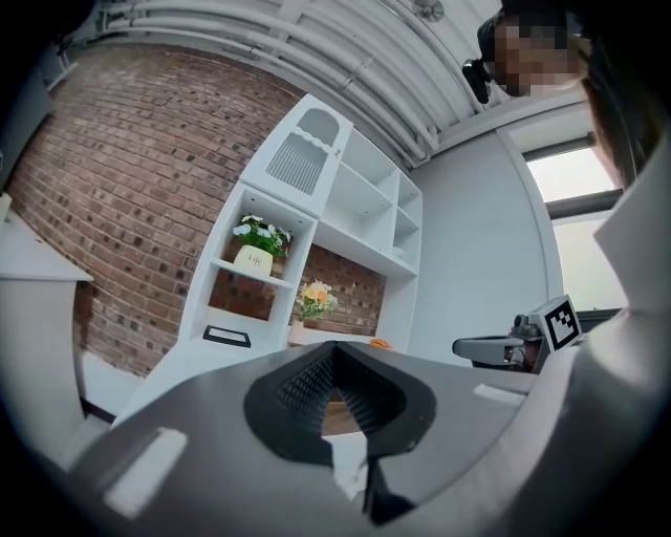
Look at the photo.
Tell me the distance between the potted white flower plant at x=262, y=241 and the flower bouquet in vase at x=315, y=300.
271 mm
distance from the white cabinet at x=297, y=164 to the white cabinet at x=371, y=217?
That's roughly 587 mm.
